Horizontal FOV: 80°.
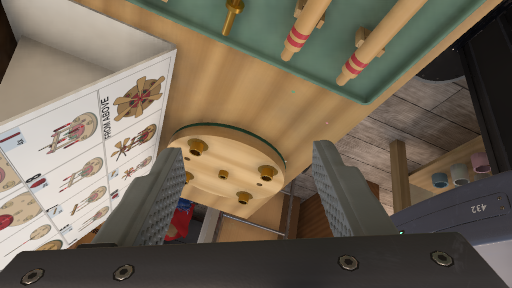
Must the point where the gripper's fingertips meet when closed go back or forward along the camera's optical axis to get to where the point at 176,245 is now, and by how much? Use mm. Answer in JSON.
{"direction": "back", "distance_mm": 88}

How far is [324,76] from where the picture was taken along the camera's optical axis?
32.3 centimetres

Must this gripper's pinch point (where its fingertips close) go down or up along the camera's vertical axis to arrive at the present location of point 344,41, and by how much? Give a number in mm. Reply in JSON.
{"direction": "up", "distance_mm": 105}

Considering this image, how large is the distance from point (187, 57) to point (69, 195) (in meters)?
0.247

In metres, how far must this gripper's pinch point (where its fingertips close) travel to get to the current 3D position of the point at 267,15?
0.172

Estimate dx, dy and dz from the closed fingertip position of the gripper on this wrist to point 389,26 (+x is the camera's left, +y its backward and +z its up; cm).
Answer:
(-10.8, -7.3, 10.0)

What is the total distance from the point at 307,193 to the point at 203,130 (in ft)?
6.867

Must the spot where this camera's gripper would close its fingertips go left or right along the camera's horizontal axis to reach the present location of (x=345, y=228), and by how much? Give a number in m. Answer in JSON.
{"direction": "right", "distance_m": 0.034}

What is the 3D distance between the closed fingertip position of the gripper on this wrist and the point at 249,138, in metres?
0.270

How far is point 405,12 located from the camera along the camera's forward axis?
224 millimetres

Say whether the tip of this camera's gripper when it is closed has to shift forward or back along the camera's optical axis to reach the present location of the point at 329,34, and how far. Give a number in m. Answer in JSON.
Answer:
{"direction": "forward", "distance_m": 0.118}

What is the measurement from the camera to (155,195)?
120 millimetres

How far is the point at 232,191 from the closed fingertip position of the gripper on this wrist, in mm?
407

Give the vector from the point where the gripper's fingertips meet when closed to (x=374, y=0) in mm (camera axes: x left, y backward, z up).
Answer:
(-101, -85, 126)

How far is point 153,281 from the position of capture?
6.6 cm

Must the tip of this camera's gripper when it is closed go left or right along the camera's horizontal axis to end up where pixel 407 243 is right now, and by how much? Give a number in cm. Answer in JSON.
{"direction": "right", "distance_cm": 4.0}

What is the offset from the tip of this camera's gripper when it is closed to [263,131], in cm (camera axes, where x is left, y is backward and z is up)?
(-1.5, -27.0, 2.6)

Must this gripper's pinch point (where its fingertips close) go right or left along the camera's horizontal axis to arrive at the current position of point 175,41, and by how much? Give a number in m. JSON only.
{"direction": "left", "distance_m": 0.084}

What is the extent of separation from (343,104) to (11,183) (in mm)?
357

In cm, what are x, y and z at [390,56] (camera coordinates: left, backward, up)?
(-12.7, -28.8, 8.3)
